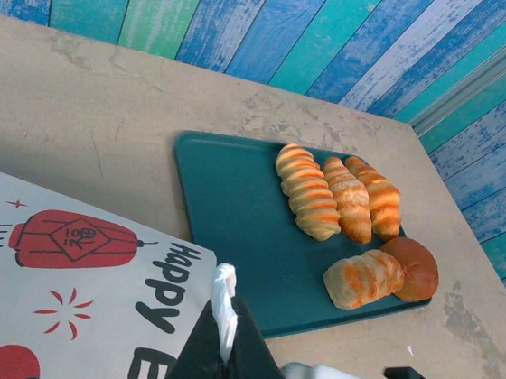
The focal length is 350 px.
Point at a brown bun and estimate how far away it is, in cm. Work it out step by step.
Position in the image: (416, 261)
Edge pixels: (401, 236), (423, 299)
Size in pixels = √((423 − 401)² + (299 − 236)²) = 67 px
True size ≈ 9.0 cm
Depth = focal length × true size ÷ size in pixels = 350 × 9.0 ÷ 67 = 47.0 cm
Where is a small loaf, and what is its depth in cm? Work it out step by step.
Position in the image: (359, 280)
Edge pixels: (355, 256), (372, 300)
Size in pixels = √((372 − 355)² + (300 − 256)²) = 47 px
True size ≈ 5.6 cm
Depth = focal length × true size ÷ size in pixels = 350 × 5.6 ÷ 47 = 41.7 cm
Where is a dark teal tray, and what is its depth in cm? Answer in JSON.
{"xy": [240, 217], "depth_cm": 44.1}
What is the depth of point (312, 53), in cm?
63.6
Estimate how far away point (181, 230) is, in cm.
39.8
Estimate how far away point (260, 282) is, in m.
0.404
